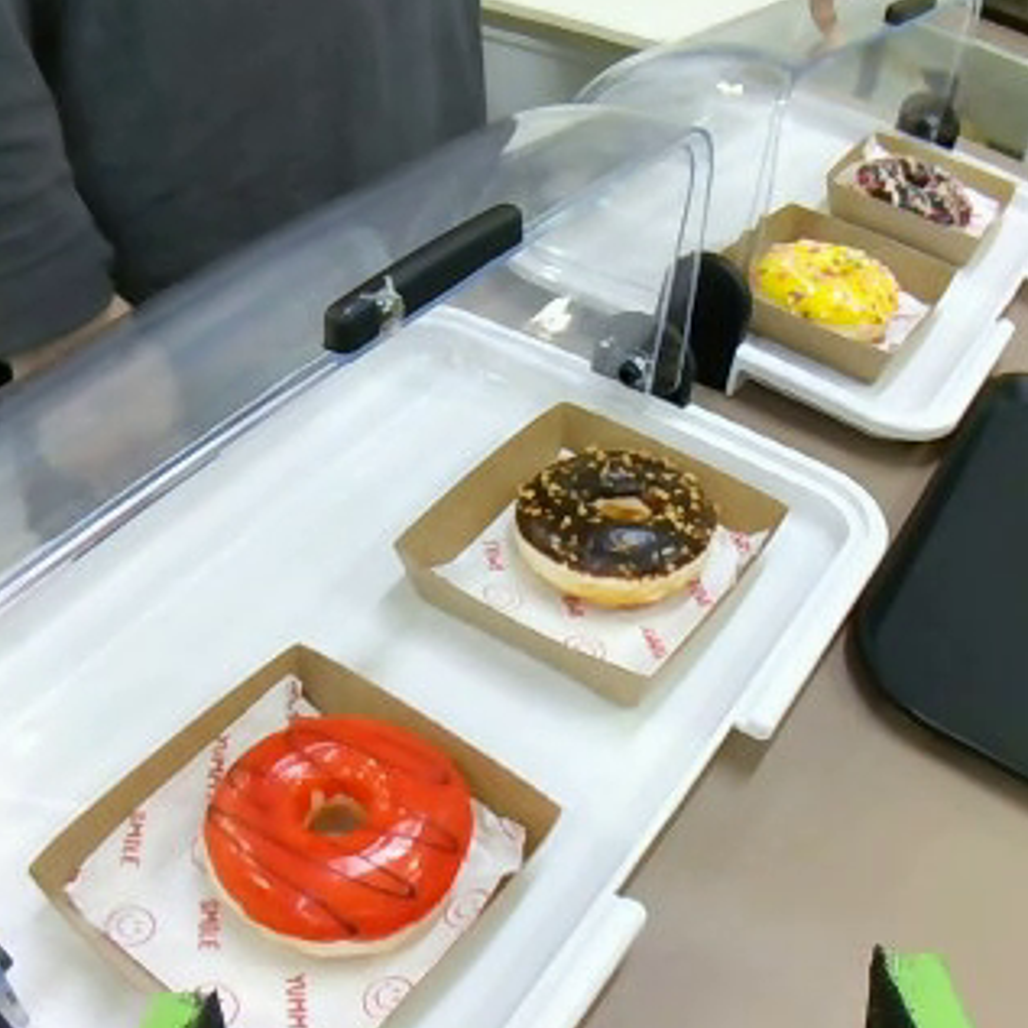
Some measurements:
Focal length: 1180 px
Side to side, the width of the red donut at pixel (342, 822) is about 9.0 centimetres.
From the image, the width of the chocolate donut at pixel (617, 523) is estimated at 9.3 centimetres.
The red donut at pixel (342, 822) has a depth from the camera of 41.3 centimetres.
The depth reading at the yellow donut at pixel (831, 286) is 69.2 centimetres.
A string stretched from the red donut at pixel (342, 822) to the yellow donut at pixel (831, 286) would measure 48.3 centimetres.
